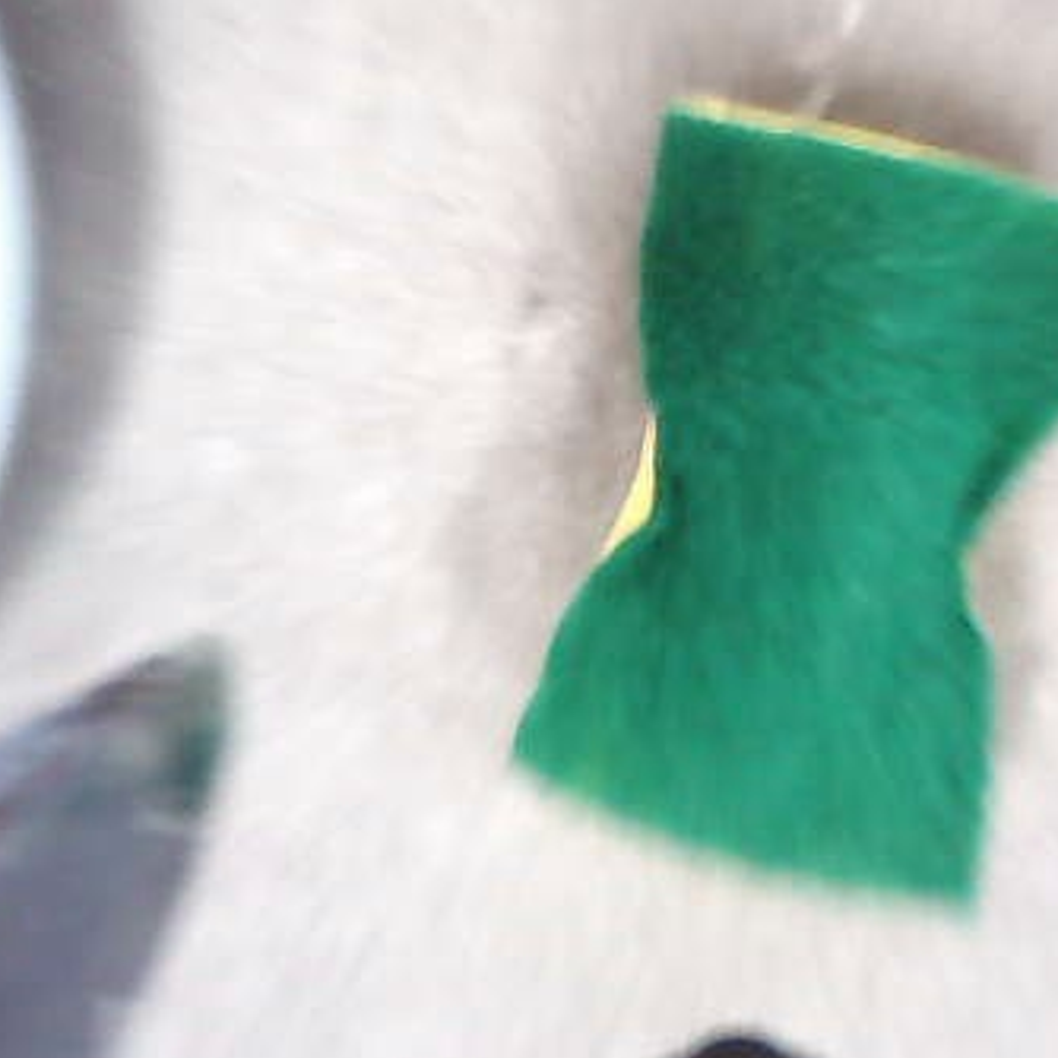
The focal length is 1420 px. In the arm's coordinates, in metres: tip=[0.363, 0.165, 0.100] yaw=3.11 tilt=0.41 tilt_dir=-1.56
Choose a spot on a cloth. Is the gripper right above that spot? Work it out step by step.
Cloth: at (834, 489)
Spot straight below the gripper: (717, 602)
Error right in the image ≈ 0.016 m
Error up in the image ≈ 0.015 m
Image right, in the arm's axes = (cos(yaw), sin(yaw)) = (cos(3.11), sin(3.11)) = (-1.000, 0.032)
Image up, in the arm's axes = (-sin(yaw), cos(yaw)) = (-0.032, -1.000)
Move = error right × image right + error up × image up = 0.016 × (-1.000, 0.032) + 0.015 × (-0.032, -1.000) = (-0.016, -0.014) m
Goal = tip + move = (0.363, 0.165) + (-0.016, -0.014) = (0.347, 0.151) m
Distance to move = √((-0.016)² + (-0.014)²) = 0.021 m
Lined up (within 0.02 m)? 0.021 ≥ 0.02, so no
